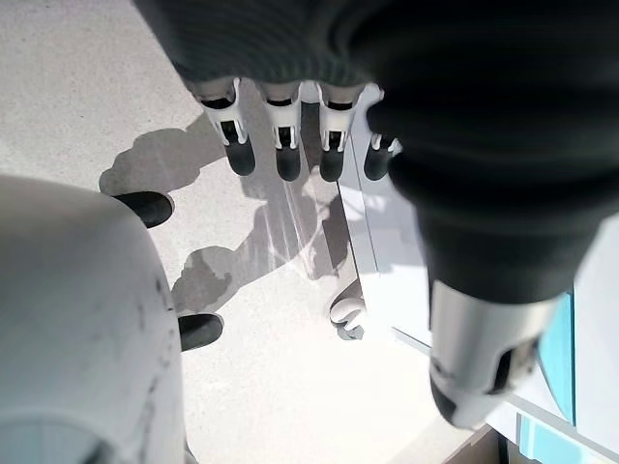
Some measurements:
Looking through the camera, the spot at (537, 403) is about 381 mm away.
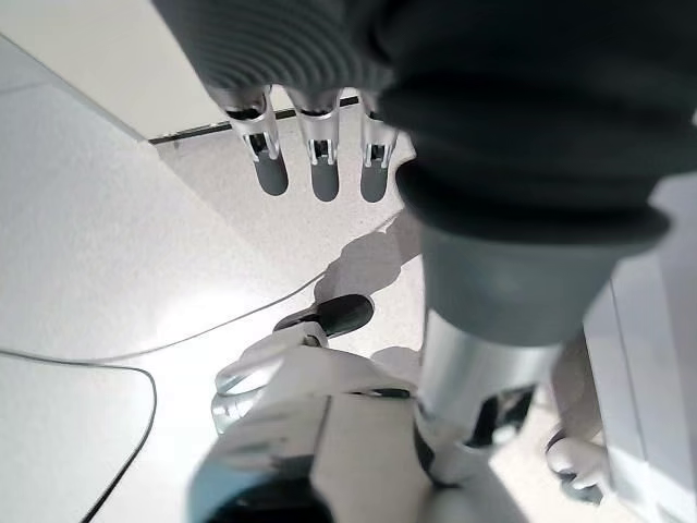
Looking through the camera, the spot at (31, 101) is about 626 mm away.
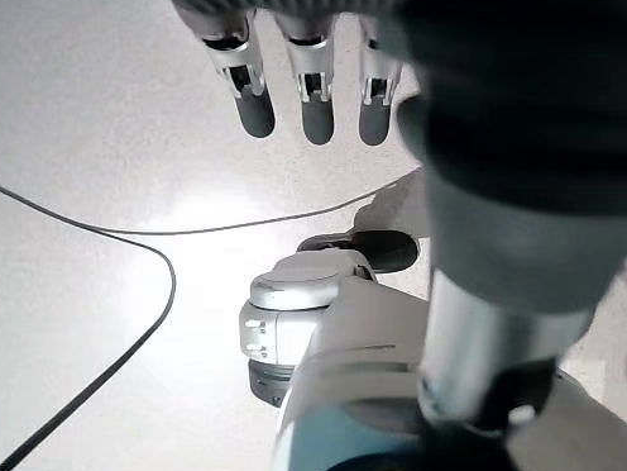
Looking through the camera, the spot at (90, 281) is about 666 mm away.
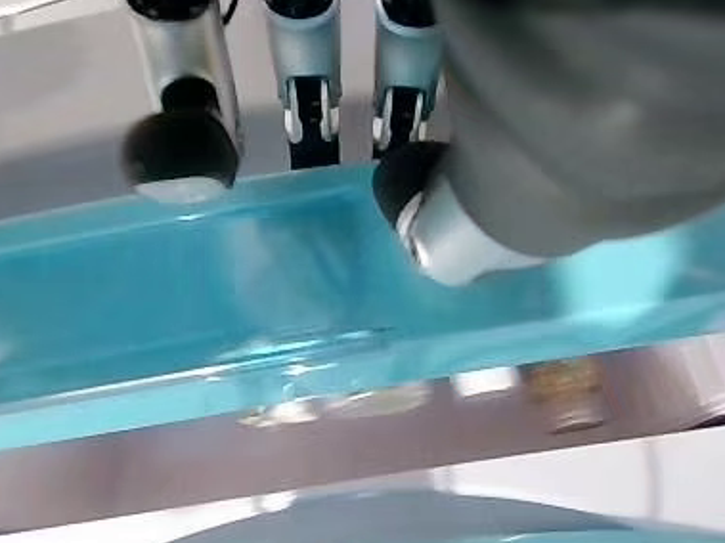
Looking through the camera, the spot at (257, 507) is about 248 mm away.
